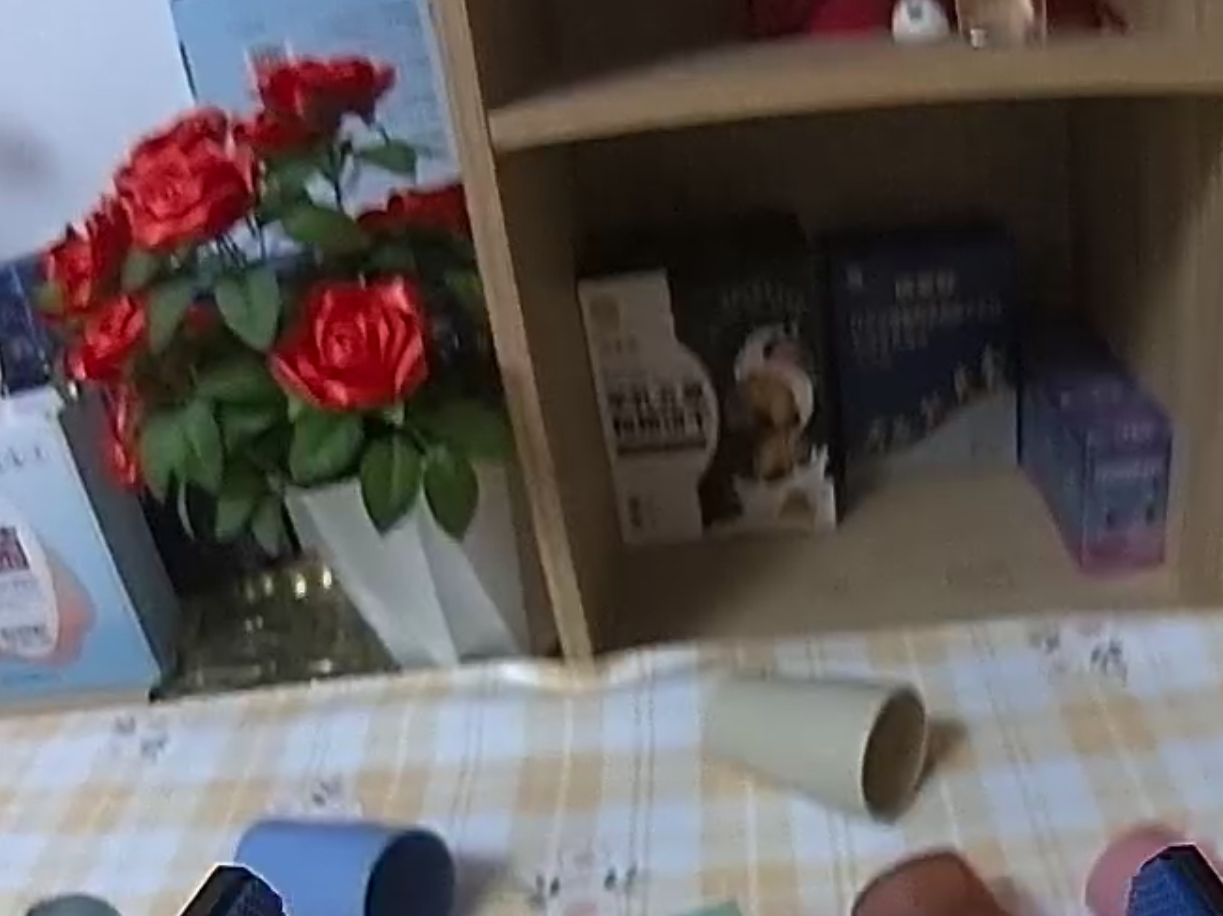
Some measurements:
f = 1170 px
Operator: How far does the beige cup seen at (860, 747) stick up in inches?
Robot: 2.8 inches
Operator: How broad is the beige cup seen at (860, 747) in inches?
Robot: 2.4 inches
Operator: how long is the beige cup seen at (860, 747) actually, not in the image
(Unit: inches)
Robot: 4.7 inches
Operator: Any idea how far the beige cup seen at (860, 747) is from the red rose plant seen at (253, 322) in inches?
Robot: 14.4 inches
